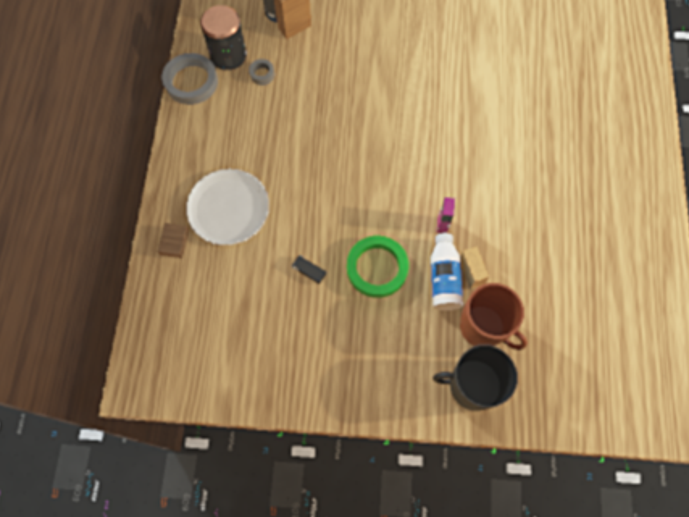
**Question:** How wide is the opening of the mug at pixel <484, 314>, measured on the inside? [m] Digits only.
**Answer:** 0.083

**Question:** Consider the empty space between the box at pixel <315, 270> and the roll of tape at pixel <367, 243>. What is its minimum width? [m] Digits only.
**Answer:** 0.036

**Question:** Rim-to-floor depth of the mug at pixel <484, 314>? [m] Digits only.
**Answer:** 0.106

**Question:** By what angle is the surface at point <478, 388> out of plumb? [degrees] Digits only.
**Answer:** 90

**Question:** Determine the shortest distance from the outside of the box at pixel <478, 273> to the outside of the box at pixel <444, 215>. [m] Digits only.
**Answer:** 0.051

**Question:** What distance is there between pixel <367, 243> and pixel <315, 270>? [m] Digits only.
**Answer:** 0.104

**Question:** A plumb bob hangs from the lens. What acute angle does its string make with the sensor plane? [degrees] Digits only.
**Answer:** 70

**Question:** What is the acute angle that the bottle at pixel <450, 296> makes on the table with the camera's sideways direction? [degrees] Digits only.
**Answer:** 90

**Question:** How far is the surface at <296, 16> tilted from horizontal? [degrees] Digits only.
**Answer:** 90

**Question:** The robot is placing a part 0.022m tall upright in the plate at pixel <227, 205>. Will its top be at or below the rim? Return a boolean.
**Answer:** False

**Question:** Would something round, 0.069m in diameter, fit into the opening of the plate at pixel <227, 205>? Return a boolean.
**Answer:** True

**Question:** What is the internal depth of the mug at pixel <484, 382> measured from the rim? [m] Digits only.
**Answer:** 0.096

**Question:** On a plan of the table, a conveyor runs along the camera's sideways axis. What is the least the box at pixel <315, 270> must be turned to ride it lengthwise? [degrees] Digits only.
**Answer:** 32

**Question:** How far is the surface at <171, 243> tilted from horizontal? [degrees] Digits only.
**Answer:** 1

